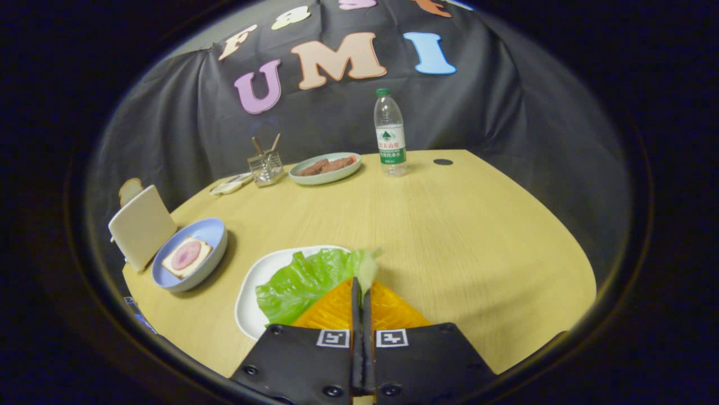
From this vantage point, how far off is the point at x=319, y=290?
15.1 centimeters.

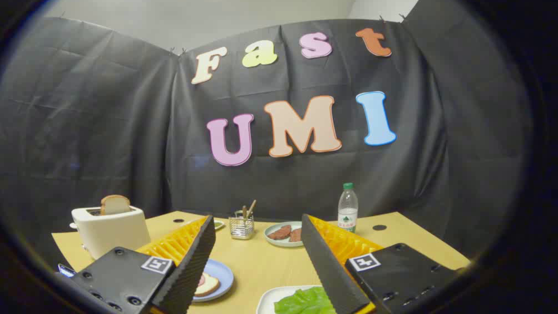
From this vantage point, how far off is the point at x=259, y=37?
101.9 centimeters.

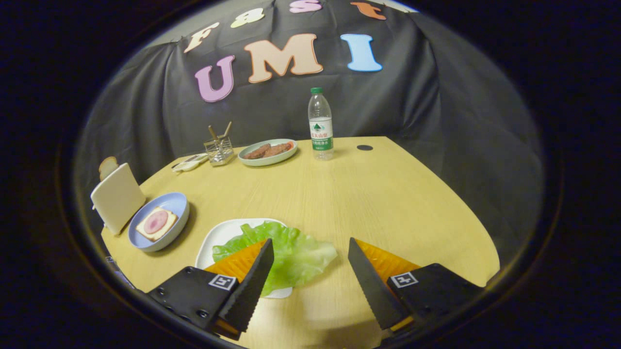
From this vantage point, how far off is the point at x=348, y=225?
24.1 centimeters.

